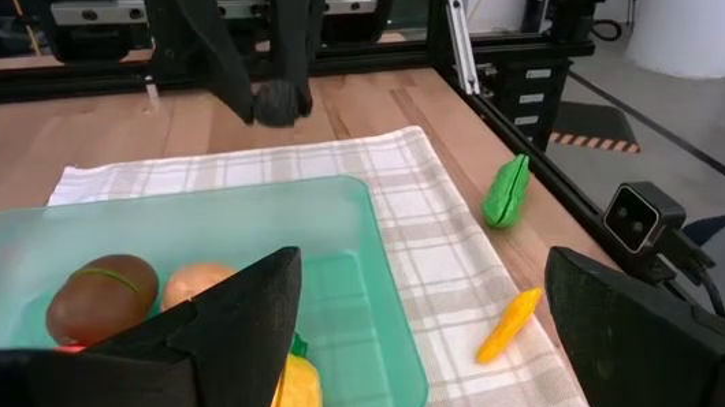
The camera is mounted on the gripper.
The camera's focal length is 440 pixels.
nearer of pixel (447, 359) and pixel (543, 58): pixel (447, 359)
distant one of pixel (543, 260), pixel (673, 124): pixel (673, 124)
measured depth of pixel (527, 343): 28 centimeters
closest between pixel (333, 70) and pixel (211, 368): pixel (211, 368)
spatial distance pixel (333, 70) to pixel (543, 260): 43 centimeters
pixel (211, 368) to pixel (673, 124) dist: 295 centimeters
